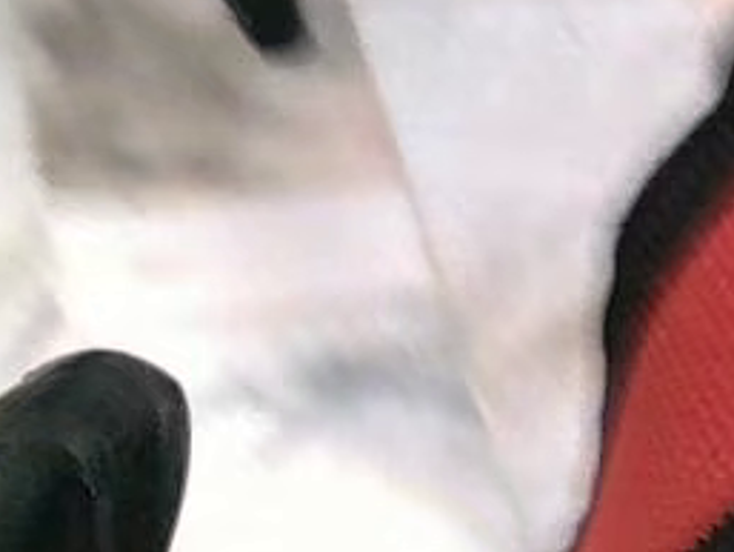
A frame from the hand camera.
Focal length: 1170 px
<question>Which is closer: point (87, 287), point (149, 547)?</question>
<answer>Point (149, 547) is closer.</answer>
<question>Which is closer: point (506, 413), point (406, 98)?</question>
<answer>Point (506, 413) is closer.</answer>
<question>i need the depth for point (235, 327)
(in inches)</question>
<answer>About 38.2 inches from the camera.</answer>
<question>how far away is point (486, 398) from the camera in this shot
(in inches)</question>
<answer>36.3 inches or so.</answer>
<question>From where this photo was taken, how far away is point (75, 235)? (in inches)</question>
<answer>40.5 inches.</answer>
